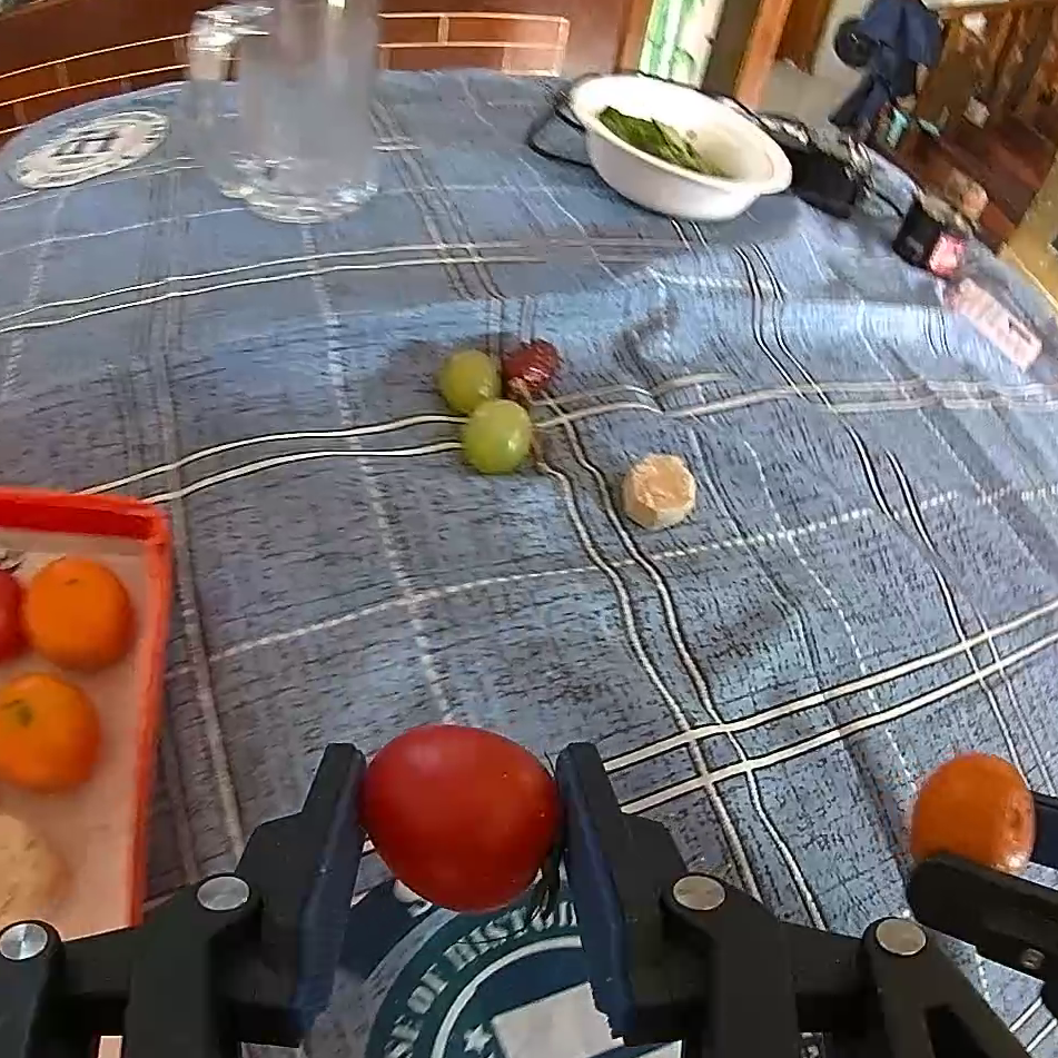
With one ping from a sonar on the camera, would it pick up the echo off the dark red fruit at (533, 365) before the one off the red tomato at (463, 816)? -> No.
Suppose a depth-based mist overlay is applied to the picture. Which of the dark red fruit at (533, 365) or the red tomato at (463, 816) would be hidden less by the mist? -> The red tomato.
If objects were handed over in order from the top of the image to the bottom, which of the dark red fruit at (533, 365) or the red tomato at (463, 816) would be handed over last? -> The red tomato.
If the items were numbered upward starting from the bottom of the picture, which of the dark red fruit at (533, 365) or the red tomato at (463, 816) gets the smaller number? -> The red tomato.
